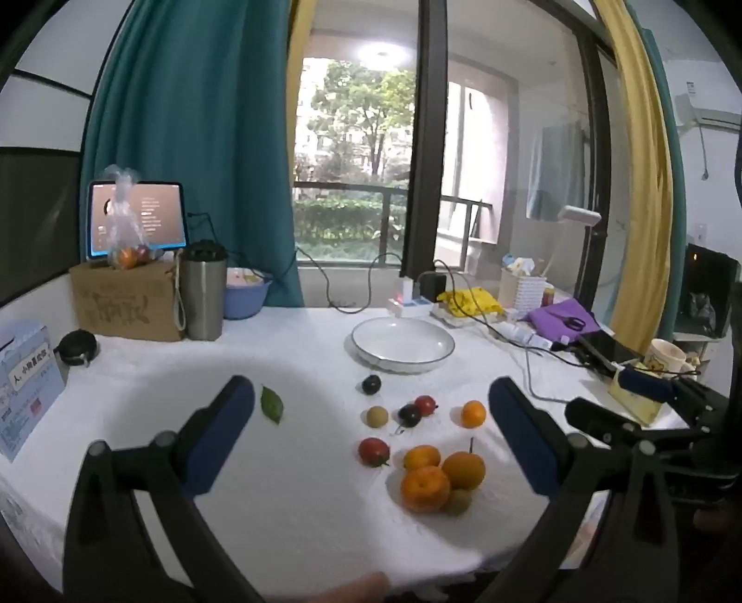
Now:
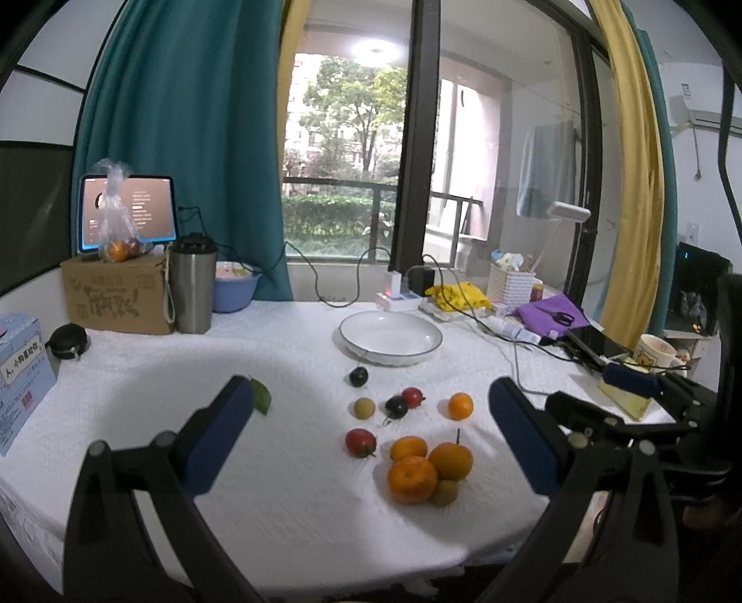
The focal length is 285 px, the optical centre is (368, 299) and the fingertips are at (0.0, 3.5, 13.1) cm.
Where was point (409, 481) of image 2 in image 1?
[423, 491]
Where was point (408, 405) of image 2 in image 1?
[421, 413]
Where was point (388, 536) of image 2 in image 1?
[401, 545]
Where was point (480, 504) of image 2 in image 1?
[493, 512]
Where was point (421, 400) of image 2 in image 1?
[434, 409]
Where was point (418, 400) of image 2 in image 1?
[431, 409]
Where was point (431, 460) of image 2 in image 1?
[444, 469]
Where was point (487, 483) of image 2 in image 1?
[499, 490]
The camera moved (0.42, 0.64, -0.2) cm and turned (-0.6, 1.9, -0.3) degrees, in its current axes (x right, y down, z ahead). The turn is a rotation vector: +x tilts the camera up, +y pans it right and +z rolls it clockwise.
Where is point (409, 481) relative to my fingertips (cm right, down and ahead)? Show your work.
In image 1: (423, 491)
Lens distortion: too large to triangulate
Depth by eye ~ 19.8 cm
Right of the camera ~ 3.4 cm
Down from the camera ~ 15.0 cm
Offset = (right, down, depth) - fingertips = (3.4, 15.0, 19.8) - (0.0, 3.5, 13.1) = (3.4, 11.5, 6.7) cm
Between the fingers? no
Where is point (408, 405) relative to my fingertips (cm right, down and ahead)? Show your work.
In image 1: (421, 413)
Lens distortion: small
Without the rotation = (421, 413) rotated by (0.6, -1.9, 0.3) degrees = (410, 409)
Disparity in y = 409 - 405 = 4 px, too small to triangulate
Depth by eye ~ 32.2 cm
Right of the camera ~ 4.8 cm
Down from the camera ~ 12.7 cm
Offset = (right, down, depth) - fingertips = (4.8, 12.7, 32.2) - (0.0, 3.5, 13.1) = (4.8, 9.2, 19.1) cm
Between the fingers? no
